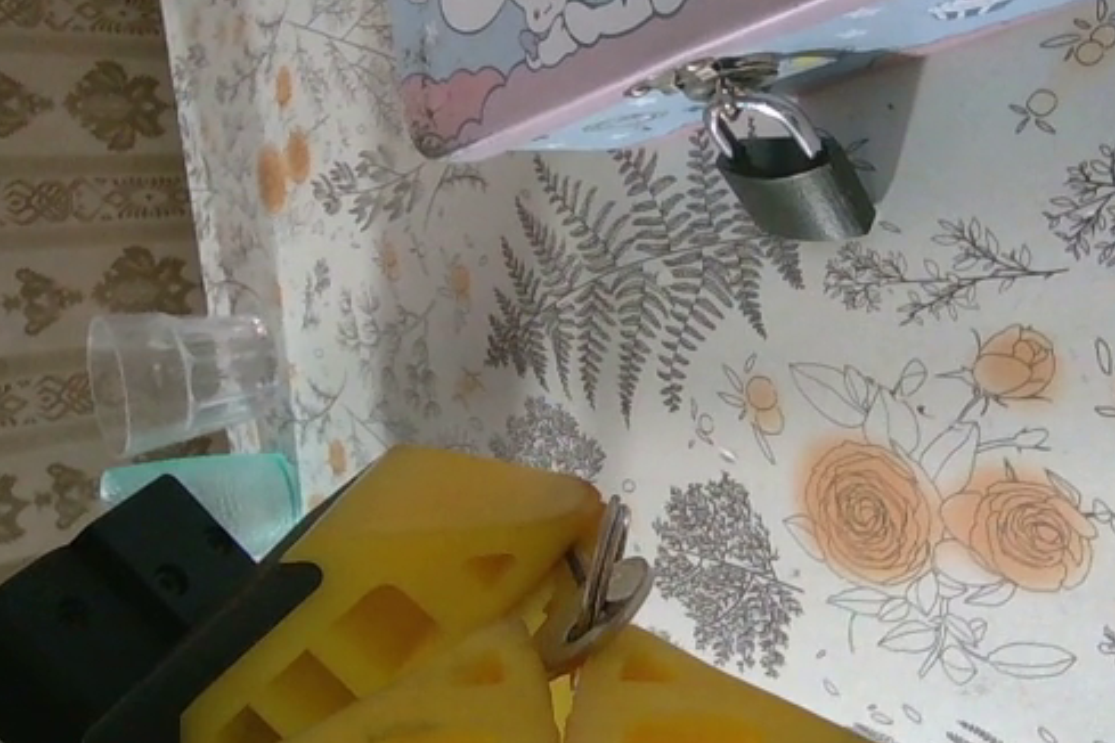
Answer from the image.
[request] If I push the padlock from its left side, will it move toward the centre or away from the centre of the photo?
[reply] Away from the centre.
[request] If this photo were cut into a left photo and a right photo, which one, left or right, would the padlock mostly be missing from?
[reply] Left.
